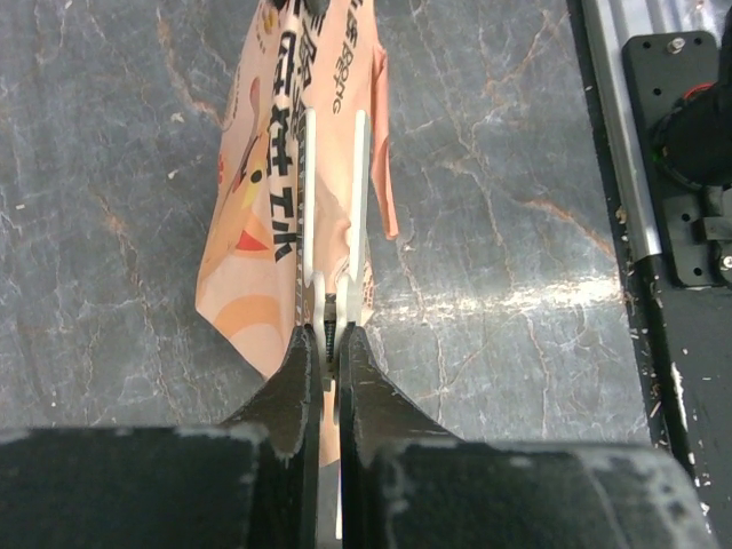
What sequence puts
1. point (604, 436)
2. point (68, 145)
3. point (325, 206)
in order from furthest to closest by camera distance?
point (68, 145), point (604, 436), point (325, 206)

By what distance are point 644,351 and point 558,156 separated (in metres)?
0.16

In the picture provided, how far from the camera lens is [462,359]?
351mm

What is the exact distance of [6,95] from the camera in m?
0.38

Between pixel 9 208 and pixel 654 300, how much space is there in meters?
0.48

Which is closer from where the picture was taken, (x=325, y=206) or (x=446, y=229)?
(x=325, y=206)

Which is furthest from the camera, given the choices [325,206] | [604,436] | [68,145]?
[68,145]

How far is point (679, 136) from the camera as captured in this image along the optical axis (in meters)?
0.35

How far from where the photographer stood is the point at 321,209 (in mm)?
171

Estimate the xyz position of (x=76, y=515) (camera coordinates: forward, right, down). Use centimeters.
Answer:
(3.0, -1.8, 1.5)

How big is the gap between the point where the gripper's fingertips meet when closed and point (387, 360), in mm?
206

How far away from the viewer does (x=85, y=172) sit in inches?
14.47

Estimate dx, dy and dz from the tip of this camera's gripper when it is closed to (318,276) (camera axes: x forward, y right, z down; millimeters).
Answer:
(8, -5, -18)

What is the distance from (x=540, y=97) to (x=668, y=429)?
260mm

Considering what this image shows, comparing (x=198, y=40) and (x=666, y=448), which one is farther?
(x=198, y=40)

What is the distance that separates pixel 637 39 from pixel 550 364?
0.867 feet

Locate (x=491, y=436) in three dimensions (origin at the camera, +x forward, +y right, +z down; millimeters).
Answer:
(342, 85, 111)

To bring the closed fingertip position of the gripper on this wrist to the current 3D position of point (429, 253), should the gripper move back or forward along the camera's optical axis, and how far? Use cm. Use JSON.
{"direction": "forward", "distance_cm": 21.7}

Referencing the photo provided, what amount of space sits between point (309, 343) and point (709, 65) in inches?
16.80

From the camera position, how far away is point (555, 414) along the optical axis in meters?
0.35

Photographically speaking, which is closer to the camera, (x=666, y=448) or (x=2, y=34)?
(x=666, y=448)

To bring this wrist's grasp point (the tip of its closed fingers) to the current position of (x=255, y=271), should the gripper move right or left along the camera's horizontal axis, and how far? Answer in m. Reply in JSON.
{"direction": "left", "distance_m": 0.041}

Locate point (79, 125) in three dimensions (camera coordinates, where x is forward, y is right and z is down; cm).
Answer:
(37.5, -22.6, -11.8)

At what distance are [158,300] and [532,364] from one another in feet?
0.89

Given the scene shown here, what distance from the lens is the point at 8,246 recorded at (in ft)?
1.16

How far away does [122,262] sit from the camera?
35.5 cm

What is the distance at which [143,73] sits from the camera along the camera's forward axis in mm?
386
